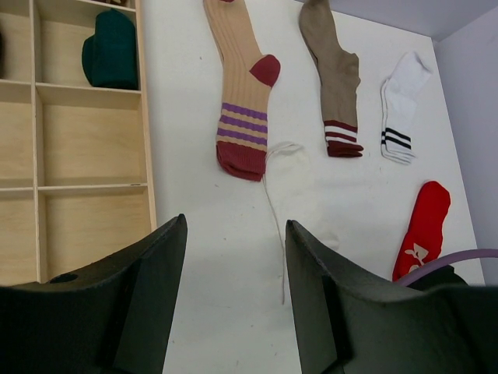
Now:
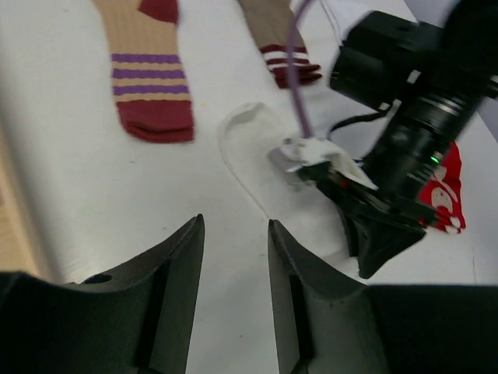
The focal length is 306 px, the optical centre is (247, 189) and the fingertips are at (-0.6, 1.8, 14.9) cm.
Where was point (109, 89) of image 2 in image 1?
[215, 128]
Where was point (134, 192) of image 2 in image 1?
[212, 208]
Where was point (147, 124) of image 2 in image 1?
[234, 163]
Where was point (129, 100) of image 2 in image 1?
[227, 142]
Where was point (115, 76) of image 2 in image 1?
[222, 121]
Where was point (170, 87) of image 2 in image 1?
[256, 138]
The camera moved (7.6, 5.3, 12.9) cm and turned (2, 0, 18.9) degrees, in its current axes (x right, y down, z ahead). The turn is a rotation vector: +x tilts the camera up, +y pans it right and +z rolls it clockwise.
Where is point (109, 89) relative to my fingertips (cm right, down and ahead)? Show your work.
Match in image 1: (215, 128)
Lens distortion: small
With the camera's turn undone = (215, 128) rotated by (-2, 0, -18.9) degrees = (199, 152)
Parallax in x = 199 - 109 = 90 px
Pixels from centre = 199 - 247 = -48 px
Depth = (focal length * move right - pixels from centre * move ahead) / parallax = (306 * 7.6 - (-48) * 12.9) / 90 = (2325.6 - (-619.2)) / 90 = 2944.8 / 90 = 32.7 cm
Right of the camera ≈ -15.0 cm
Down from the camera ≈ -10.7 cm
Offset = (right, down, depth) - fingertips = (-15.0, -10.7, 32.7) - (-0.6, 1.8, 14.9) = (-14.4, -12.5, 17.8) cm
Between the fingers? no
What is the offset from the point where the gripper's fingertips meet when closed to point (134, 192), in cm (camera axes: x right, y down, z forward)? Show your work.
Match in image 1: (212, 208)
Lens distortion: small
With the camera's turn undone = (212, 208) rotated by (-2, 0, -18.9) degrees = (222, 229)
Parallax in x = 222 - 134 = 88 px
Pixels from centre = 222 - 247 = -25 px
Depth = (focal length * move right - pixels from centre * move ahead) / parallax = (306 * 7.6 - (-25) * 12.9) / 88 = (2325.6 - (-322.5)) / 88 = 2648.1 / 88 = 30.1 cm
Right of the camera = (x - centre x) * depth / focal length = (134 - 247) * 30.1 / 306 = -11.1 cm
Down from the camera = (y - centre y) * depth / focal length = (192 - 189) * 30.1 / 306 = 0.3 cm
Offset = (right, down, depth) - fingertips = (-11.1, 0.3, 30.1) - (-0.6, 1.8, 14.9) = (-10.5, -1.5, 15.2) cm
Between the fingers? no
